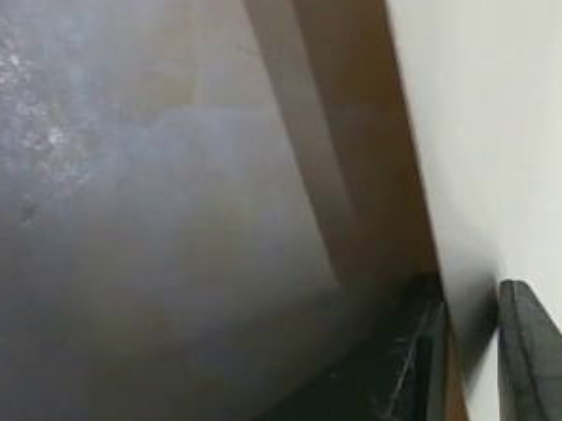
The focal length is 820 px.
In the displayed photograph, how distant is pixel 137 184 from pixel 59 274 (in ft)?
0.04

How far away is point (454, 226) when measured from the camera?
0.460 feet

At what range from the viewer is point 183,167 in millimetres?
108

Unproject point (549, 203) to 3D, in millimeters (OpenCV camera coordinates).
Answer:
(58, -1, 171)

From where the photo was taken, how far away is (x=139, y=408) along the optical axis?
0.11m

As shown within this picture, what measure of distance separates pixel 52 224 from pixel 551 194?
11.1 centimetres

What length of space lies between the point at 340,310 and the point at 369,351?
3.0 cm

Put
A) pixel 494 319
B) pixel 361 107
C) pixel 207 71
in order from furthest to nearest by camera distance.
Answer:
pixel 494 319 → pixel 361 107 → pixel 207 71

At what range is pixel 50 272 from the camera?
98 mm

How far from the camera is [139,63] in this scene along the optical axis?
10.0 cm

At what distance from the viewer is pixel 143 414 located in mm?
112

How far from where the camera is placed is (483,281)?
15.1 cm

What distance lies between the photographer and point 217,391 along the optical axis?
0.395 feet

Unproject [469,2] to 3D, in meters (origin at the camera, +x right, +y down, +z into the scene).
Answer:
(0.031, -0.035, 0.134)

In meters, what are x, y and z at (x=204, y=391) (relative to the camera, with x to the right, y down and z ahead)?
(-0.010, 0.025, 0.119)

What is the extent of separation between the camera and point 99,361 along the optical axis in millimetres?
105

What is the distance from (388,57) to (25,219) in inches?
2.43

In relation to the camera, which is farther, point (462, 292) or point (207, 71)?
point (462, 292)

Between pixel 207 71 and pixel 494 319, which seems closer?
pixel 207 71

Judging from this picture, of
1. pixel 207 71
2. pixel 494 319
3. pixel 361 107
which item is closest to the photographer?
pixel 207 71

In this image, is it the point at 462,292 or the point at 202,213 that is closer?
the point at 202,213

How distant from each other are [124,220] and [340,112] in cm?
3.8

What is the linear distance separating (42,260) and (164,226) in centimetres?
1.6
